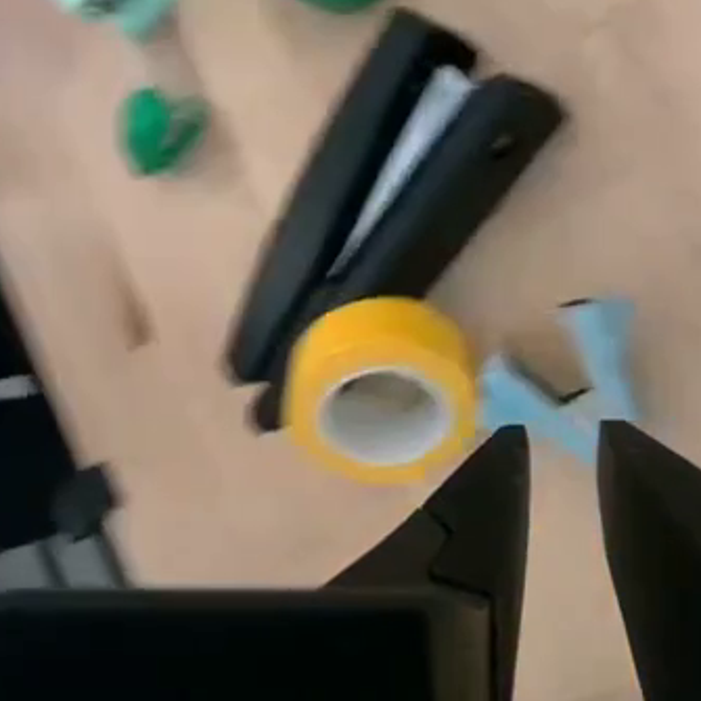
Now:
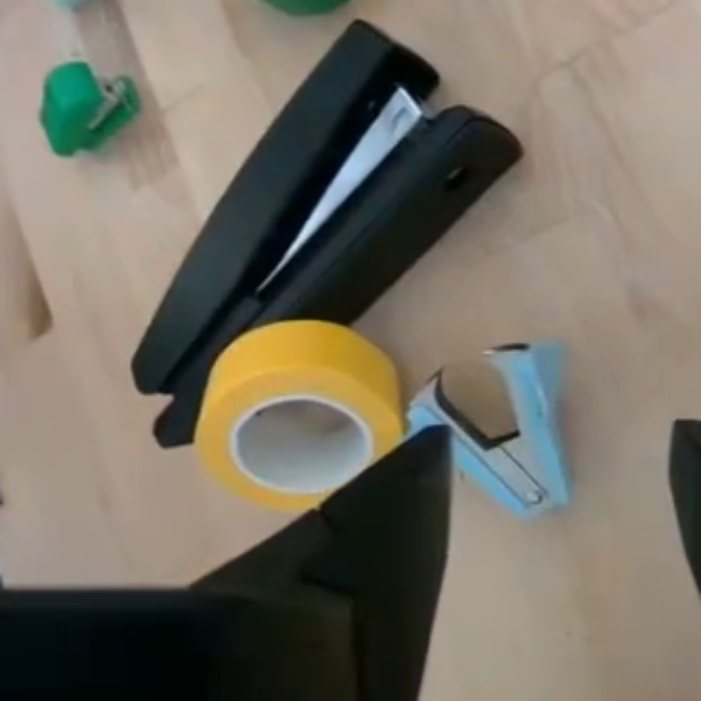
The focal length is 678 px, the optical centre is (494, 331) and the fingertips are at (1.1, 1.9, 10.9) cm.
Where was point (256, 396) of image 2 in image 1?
[337, 375]
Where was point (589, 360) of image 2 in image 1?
[654, 307]
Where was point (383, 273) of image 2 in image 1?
[446, 245]
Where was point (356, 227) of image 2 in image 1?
[416, 205]
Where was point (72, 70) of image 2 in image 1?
[141, 96]
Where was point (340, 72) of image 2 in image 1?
[384, 60]
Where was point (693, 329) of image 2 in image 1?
out of view
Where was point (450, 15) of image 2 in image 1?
out of view
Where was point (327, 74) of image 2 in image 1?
[373, 63]
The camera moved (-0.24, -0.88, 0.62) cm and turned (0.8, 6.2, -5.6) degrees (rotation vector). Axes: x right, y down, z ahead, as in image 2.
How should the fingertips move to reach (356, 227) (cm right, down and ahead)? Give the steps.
In image 1: (416, 205)
Lens distortion: small
Corrected for the turn = (416, 205) rotated by (-0.8, -6.2, 5.6) degrees = (353, 202)
Shift in y = 202 - 227 = -25 px
Pixels from centre = 202 - 331 = -129 px
Depth = (focal length * move down - pixels from centre * move ahead) / shift = (678 * (-0.88) - (-129) * 0.62) / (-25) = (-596.64 - (-79.98)) / (-25) = -516.66 / (-25) = 20.7 cm
Right of the camera = (x - centre x) * depth / focal length = (356 - 494) * 20.7 / 678 = -4.2 cm
Down from the camera = (y - centre y) * depth / focal length = (227 - 331) * 20.7 / 678 = -3.2 cm
From the fingertips = (right, down, depth) - fingertips = (-4.2, -3.2, 20.7) - (1.1, 1.9, 10.9) = (-5.3, -5.1, 9.8) cm
Would closing now pinch that exact spot? no
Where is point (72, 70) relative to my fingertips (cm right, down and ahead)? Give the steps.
In image 1: (141, 96)
Lens distortion: small
Corrected for the turn = (141, 96) rotated by (-0.8, -6.2, 5.6) degrees = (71, 53)
Shift in y = 53 - 70 = -17 px
Pixels from centre = 53 - 331 = -278 px
Depth = (focal length * move down - pixels from centre * move ahead) / shift = (678 * (-0.88) - (-278) * 0.62) / (-17) = (-596.64 - (-172.36)) / (-17) = -424.28 / (-17) = 25.0 cm
Right of the camera: about -15.8 cm
Down from the camera: about -9.8 cm
From the fingertips = (right, down, depth) - fingertips = (-15.8, -9.8, 25.0) - (1.1, 1.9, 10.9) = (-16.9, -11.7, 14.1) cm
Would closing now pinch that exact spot? no
